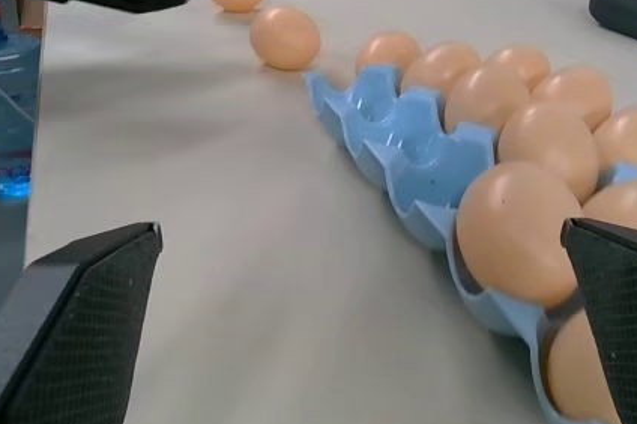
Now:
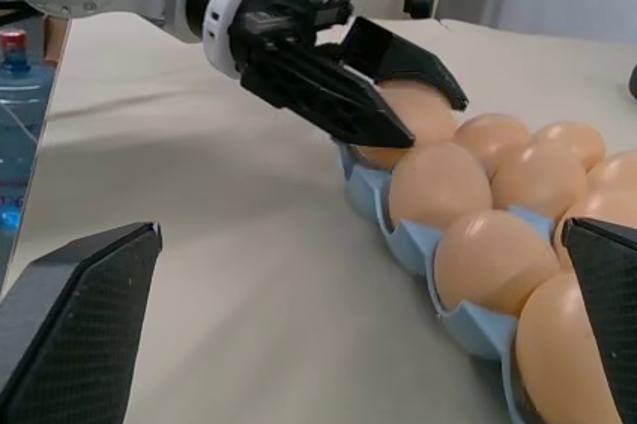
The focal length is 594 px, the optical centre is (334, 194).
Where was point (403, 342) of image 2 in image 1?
[373, 243]
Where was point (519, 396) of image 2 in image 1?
[461, 270]
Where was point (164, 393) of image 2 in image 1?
[175, 294]
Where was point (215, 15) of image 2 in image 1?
moved
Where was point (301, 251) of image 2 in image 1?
[282, 178]
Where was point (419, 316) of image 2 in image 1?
[387, 222]
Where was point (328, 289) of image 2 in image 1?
[307, 207]
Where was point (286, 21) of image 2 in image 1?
moved
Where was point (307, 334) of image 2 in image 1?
[290, 243]
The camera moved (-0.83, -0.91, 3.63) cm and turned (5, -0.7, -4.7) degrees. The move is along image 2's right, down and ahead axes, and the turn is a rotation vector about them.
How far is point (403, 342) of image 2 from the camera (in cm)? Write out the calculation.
Match in image 1: (373, 243)
Lens distortion: small
Without the rotation = (373, 243) rotated by (-5, 0.7, 4.7) degrees = (374, 299)
Shift in y = 299 − 342 = -43 px
Pixels from centre = 299 − 194 = 105 px
Depth = (focal length × move down − pixels from centre × move ahead) ÷ shift = (594 × (-0.91) − 105 × 3.63) ÷ (-43) = (-540.54 − 381.15) ÷ (-43) = -921.69 ÷ (-43) = 21.4 cm
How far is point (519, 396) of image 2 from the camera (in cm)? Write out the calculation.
Match in image 1: (461, 270)
Lens distortion: small
Without the rotation = (461, 270) rotated by (-5, 0.7, 4.7) degrees = (462, 334)
Shift in y = 334 − 396 = -62 px
Pixels from centre = 334 − 194 = 140 px
Depth = (focal length × move down − pixels from centre × move ahead) ÷ shift = (594 × (-0.91) − 140 × 3.63) ÷ (-62) = (-540.54 − 508.2) ÷ (-62) = -1048.74 ÷ (-62) = 16.9 cm
